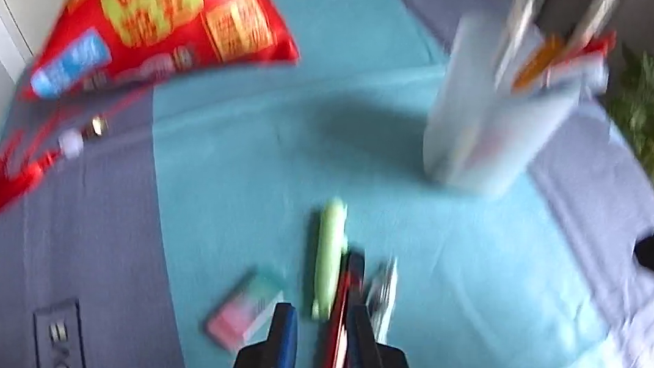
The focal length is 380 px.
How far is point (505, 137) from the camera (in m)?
0.178
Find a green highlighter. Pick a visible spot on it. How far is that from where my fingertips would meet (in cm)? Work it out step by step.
Where the fingertips would meet: pixel (326, 318), depth ~ 13.1 cm
Green highlighter: pixel (333, 242), depth ~ 20.5 cm
Forward = object depth - fingertip depth = 20.5 - 13.1 = 7.4 cm
Right of the fingertips ~ 0.4 cm
Down from the fingertips ~ -2.3 cm
Total distance = sqrt(forward**2 + right**2 + down**2) = sqrt(7.4**2 + 0.4**2 + (-2.3)**2) = 7.8 cm
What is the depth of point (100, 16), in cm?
17.6
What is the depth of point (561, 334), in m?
0.193
